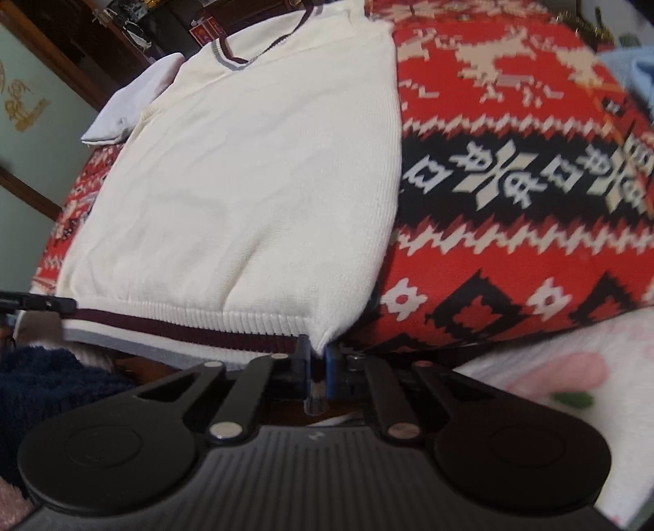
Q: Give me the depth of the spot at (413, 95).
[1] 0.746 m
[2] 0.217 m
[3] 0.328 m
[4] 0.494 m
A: [2] 0.217 m
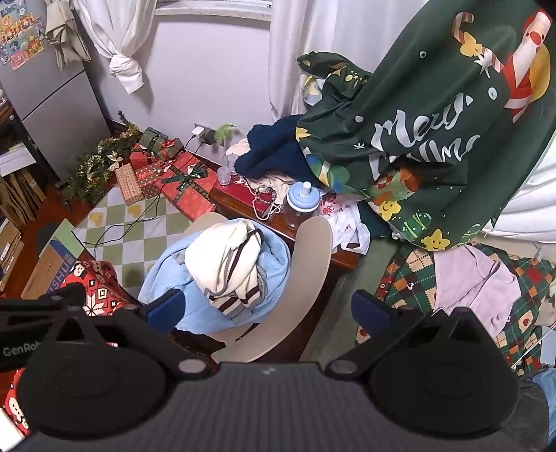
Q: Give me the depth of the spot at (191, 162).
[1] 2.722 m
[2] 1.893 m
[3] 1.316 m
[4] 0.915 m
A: [3] 1.316 m
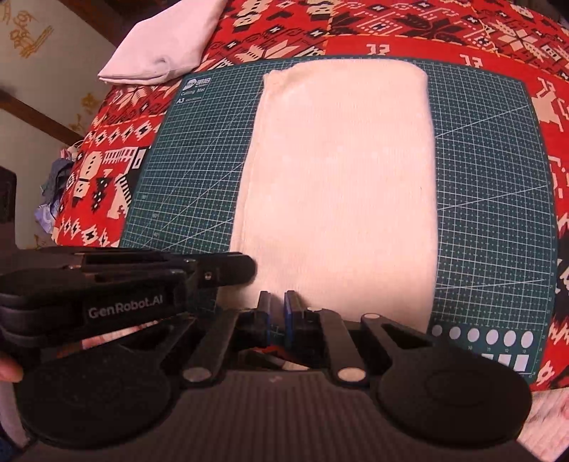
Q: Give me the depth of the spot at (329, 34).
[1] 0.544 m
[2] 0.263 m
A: [2] 0.263 m
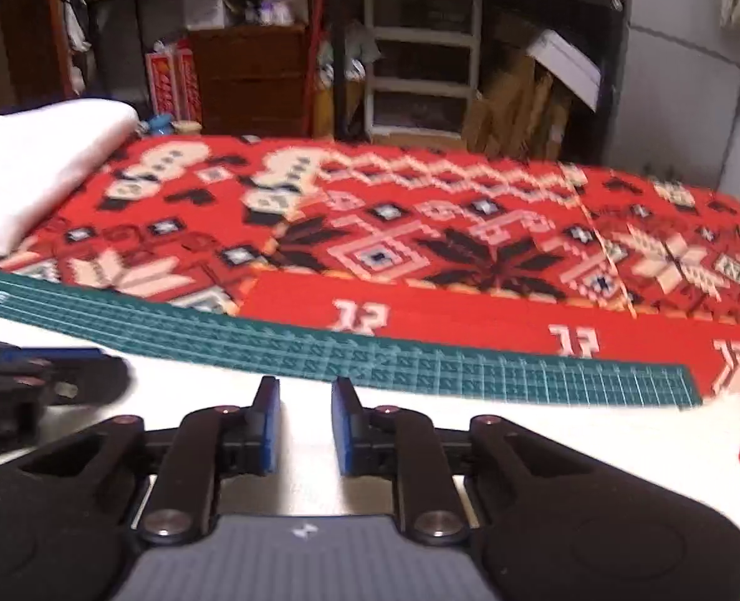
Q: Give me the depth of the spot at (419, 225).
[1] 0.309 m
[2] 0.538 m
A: [1] 0.309 m
